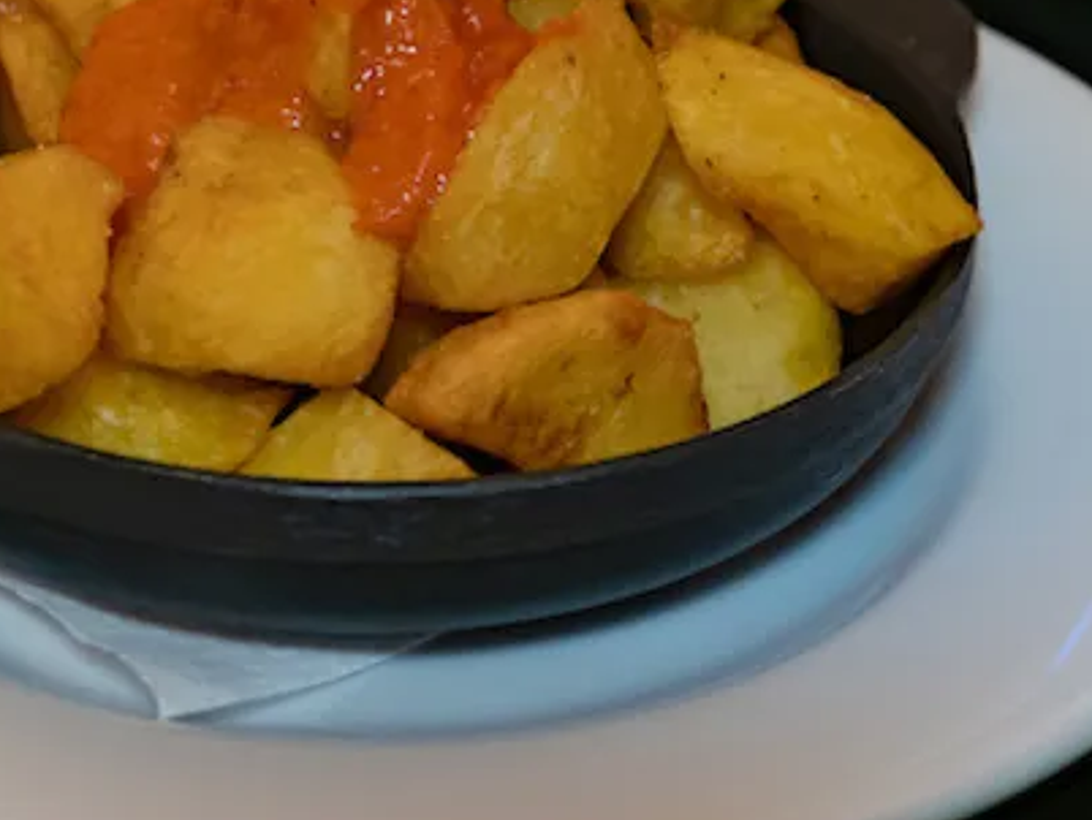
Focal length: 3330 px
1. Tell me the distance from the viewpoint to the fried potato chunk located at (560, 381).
443 mm
